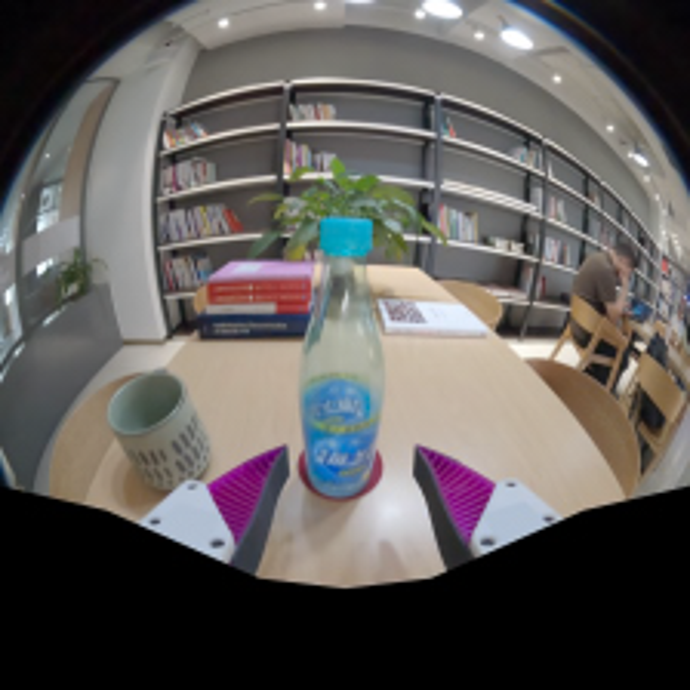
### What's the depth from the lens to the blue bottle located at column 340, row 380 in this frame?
Estimated at 6.4 in.

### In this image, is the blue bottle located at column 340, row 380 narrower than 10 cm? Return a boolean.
true

